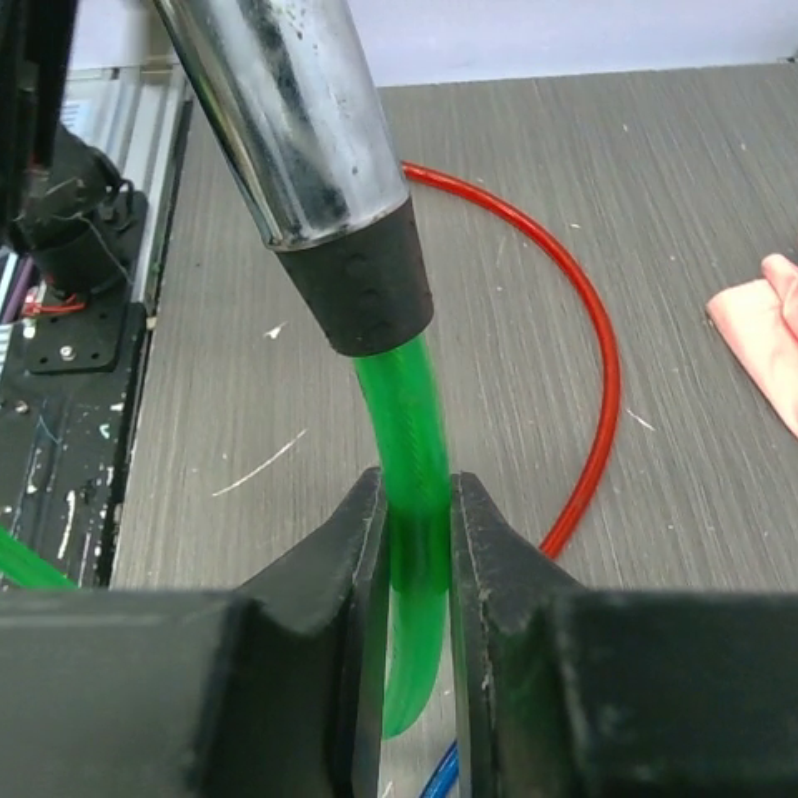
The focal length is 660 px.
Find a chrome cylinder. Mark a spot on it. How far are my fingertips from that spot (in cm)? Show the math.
Where the fingertips would meet: pixel (420, 484), depth ≈ 14.9 cm
Chrome cylinder: pixel (278, 70), depth ≈ 7.8 cm
Ahead = object depth − fingertip depth = 7.8 − 14.9 = -7.1 cm
Right of the fingertips ≈ -1.6 cm
Down from the fingertips ≈ -5.8 cm
Straight-line distance = √(ahead² + right² + down²) = √((-7.1)² + (-1.6)² + (-5.8)²) = 9.3 cm
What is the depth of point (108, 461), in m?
0.472
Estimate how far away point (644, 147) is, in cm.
63.8
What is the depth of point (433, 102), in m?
0.681
